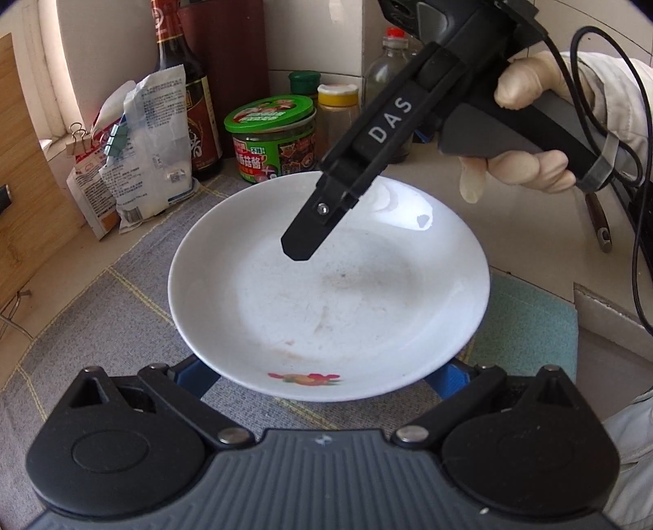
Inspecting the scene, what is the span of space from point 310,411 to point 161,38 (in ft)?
1.24

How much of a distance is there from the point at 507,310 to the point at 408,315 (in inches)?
4.88

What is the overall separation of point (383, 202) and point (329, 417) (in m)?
0.14

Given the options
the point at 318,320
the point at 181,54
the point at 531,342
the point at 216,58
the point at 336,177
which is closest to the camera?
the point at 336,177

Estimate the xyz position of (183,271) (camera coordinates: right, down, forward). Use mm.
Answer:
(-74, -2, 149)

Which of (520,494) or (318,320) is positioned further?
(318,320)

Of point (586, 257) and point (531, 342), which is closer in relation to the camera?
point (531, 342)

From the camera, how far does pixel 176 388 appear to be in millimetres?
79

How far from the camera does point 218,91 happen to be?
0.31m

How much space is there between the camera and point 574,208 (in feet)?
1.05

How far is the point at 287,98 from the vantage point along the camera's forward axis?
0.33 meters

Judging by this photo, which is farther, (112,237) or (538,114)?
(112,237)

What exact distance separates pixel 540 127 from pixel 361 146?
4.65 inches

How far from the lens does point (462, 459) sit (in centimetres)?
4.9

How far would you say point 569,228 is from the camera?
28.8 centimetres

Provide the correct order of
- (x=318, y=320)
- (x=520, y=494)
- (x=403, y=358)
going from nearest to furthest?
1. (x=520, y=494)
2. (x=403, y=358)
3. (x=318, y=320)

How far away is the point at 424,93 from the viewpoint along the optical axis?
0.312ft

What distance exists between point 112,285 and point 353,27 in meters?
0.39

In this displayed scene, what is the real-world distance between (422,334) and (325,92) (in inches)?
11.37

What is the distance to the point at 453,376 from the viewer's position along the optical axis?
0.338ft

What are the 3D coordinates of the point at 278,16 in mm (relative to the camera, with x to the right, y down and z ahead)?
(-63, -350, 299)

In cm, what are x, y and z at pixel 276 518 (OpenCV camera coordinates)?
(-0.8, 4.0, 3.8)

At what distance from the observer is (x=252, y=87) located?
1.142 feet
